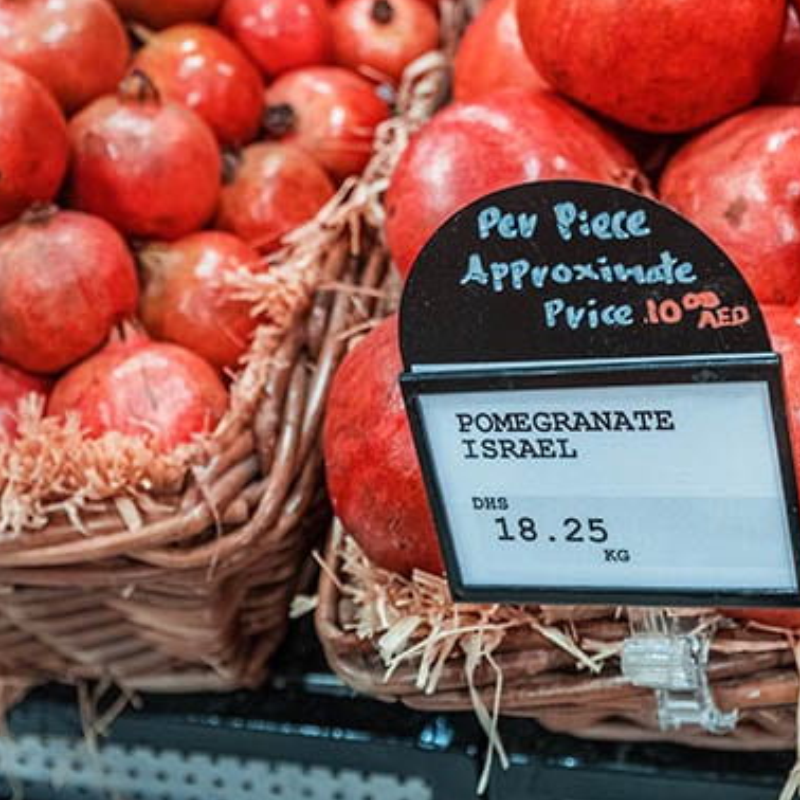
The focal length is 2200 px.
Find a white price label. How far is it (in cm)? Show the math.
Pixel: (610, 492)
Endpoints: (432, 470), (788, 508)
Apparent size = √((788 - 432)² + (508 - 470)²) = 358 px
Physical size ≈ 10.2 cm
Distance = focal length × physical size / apparent size = 2200 × 10.2 / 358 = 62.7 cm
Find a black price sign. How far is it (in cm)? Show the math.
Pixel: (600, 409)
Endpoints: (468, 206), (726, 604)
Apparent size = √((726 - 468)² + (604 - 206)²) = 474 px
Physical size ≈ 13.3 cm
Distance = focal length × physical size / apparent size = 2200 × 13.3 / 474 = 61.7 cm
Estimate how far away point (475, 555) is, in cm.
65.0
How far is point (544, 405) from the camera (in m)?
0.621
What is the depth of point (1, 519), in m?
0.760
